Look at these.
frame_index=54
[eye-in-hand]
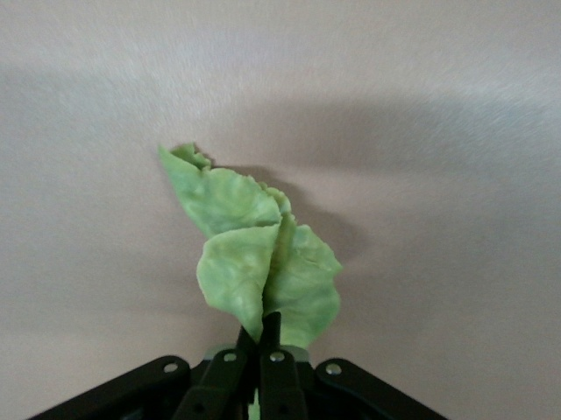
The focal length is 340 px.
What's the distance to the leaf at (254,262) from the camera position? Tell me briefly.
The camera is 137 millimetres from the leaf at (254,262).
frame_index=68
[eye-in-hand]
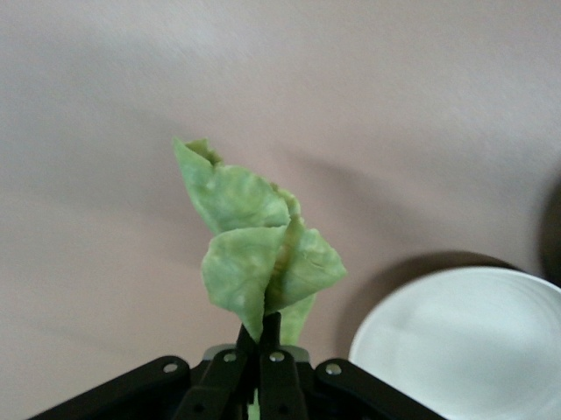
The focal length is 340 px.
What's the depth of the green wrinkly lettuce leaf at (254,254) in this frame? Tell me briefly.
Looks like 135 millimetres.
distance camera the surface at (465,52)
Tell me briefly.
Roughly 232 millimetres.
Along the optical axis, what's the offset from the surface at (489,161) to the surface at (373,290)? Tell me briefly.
The surface at (373,290) sits 49 millimetres further back.
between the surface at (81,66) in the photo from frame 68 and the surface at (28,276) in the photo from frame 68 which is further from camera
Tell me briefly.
The surface at (28,276) in the photo from frame 68 is further.
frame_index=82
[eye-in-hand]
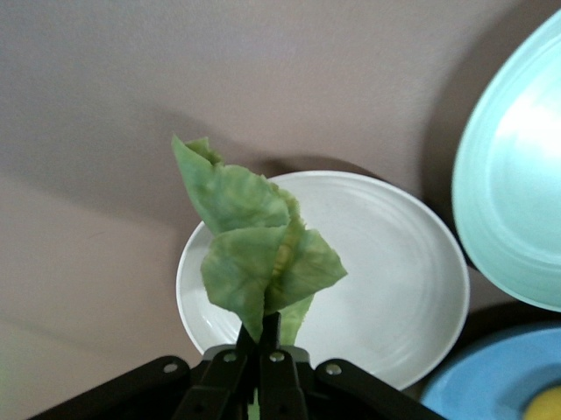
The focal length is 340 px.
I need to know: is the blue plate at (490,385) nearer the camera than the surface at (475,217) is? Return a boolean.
false
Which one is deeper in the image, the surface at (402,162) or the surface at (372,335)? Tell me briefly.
The surface at (372,335) is the more distant one.
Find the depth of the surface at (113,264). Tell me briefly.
That's 264 millimetres.
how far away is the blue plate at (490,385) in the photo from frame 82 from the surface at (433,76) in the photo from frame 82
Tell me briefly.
Around 245 millimetres, point to point.
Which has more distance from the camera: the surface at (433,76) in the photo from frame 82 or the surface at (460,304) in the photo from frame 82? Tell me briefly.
It's the surface at (460,304) in the photo from frame 82.
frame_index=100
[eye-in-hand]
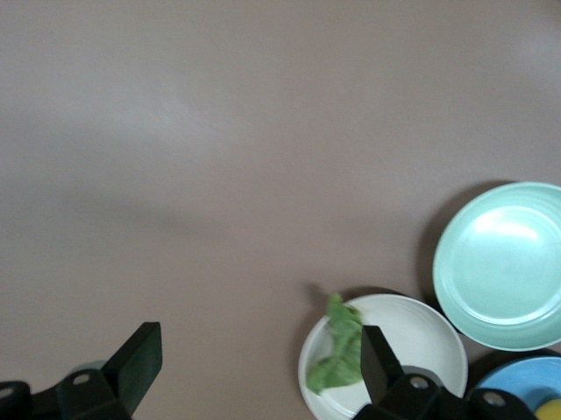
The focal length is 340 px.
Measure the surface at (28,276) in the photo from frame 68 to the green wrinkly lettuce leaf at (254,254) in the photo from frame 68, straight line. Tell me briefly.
The distance is about 339 millimetres.
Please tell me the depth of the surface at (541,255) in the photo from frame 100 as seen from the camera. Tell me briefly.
I'd say 394 millimetres.
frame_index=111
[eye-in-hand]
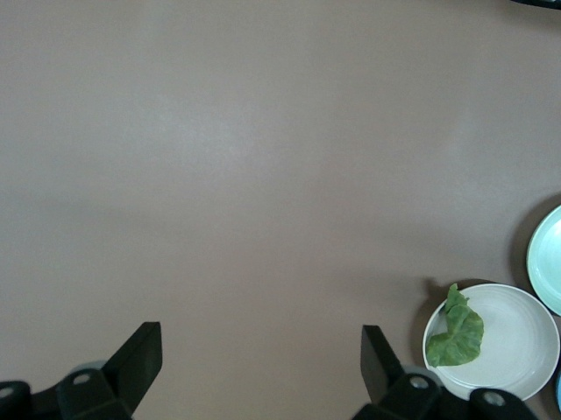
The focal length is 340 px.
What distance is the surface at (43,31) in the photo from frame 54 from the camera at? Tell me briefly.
152 millimetres.
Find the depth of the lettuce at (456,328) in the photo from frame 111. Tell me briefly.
Close to 519 millimetres.
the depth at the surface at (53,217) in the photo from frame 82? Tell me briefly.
The surface at (53,217) in the photo from frame 82 sits about 252 millimetres away.
